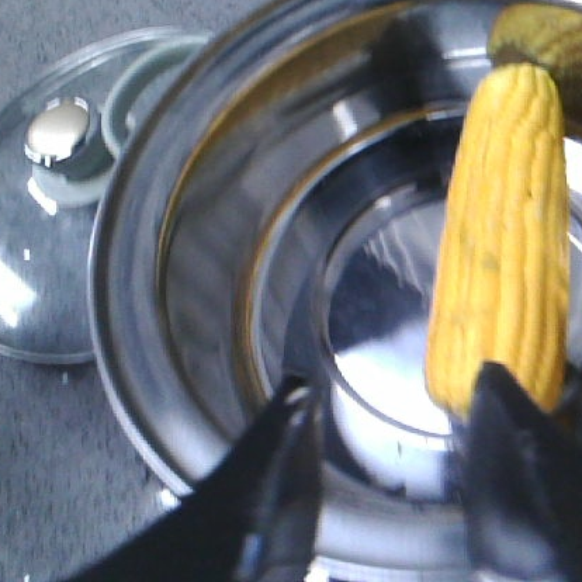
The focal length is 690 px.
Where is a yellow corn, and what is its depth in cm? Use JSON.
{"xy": [503, 238], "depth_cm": 24.8}
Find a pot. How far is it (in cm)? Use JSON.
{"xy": [132, 260], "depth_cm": 23.3}
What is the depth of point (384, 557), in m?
0.174
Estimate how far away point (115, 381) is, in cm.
21.0
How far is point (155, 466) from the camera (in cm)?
19.6
